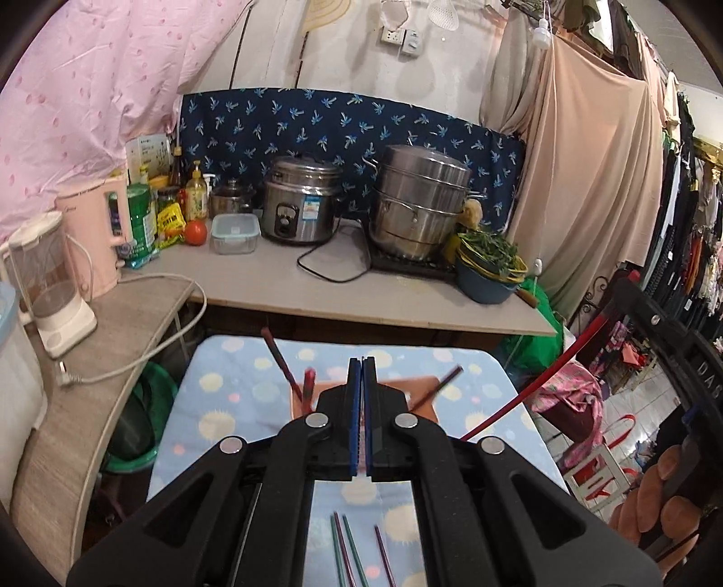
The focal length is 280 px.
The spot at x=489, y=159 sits 96.7 cm from the camera.
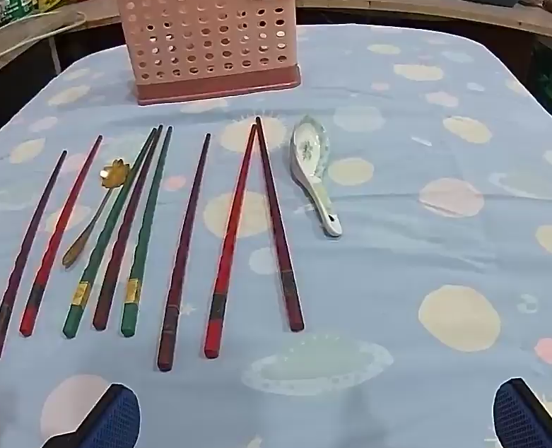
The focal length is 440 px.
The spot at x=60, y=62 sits 81.6 cm from the camera.
